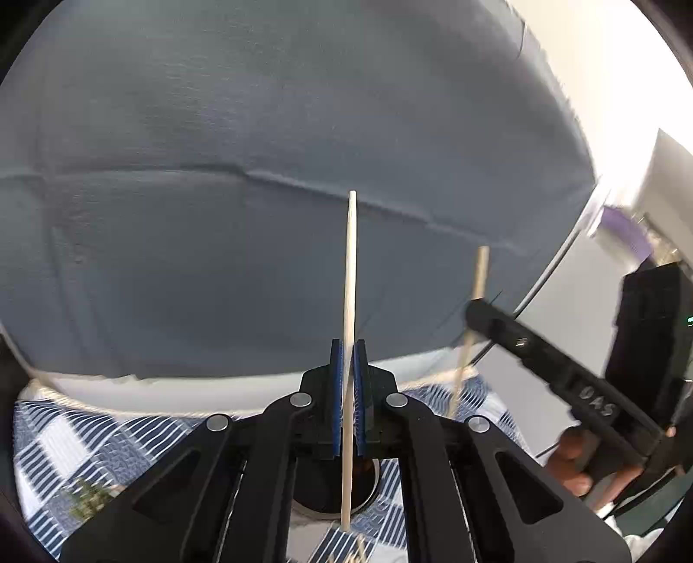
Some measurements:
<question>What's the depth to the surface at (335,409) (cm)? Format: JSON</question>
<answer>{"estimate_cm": 7.3}</answer>
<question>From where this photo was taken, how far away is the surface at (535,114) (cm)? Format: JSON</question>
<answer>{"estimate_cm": 23.5}</answer>
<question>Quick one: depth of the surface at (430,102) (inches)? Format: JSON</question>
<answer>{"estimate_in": 7.6}</answer>
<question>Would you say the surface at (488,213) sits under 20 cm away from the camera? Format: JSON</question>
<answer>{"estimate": false}</answer>
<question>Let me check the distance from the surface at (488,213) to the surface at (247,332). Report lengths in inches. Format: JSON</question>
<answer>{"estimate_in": 14.1}</answer>
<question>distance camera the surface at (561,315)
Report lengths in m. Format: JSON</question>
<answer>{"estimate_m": 0.618}</answer>
